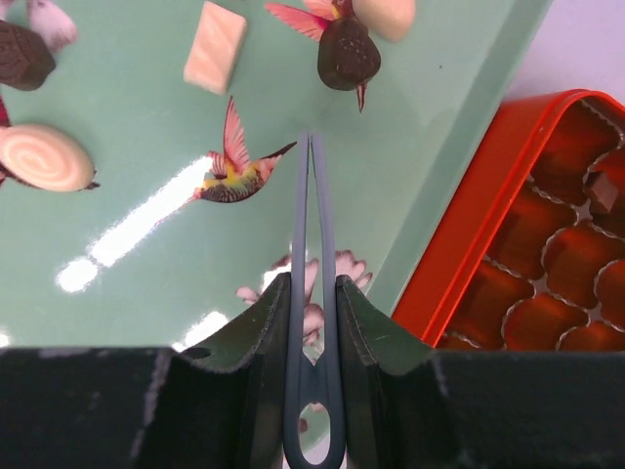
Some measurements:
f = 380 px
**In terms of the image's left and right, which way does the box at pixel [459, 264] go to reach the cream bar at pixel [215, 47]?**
left

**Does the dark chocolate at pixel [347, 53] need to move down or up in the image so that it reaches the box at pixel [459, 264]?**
down

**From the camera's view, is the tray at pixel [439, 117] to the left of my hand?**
no

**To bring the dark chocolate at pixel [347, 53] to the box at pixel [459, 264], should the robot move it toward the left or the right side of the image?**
right

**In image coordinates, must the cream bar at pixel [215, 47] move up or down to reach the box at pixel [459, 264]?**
down

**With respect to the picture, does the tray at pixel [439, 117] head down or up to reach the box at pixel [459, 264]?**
down

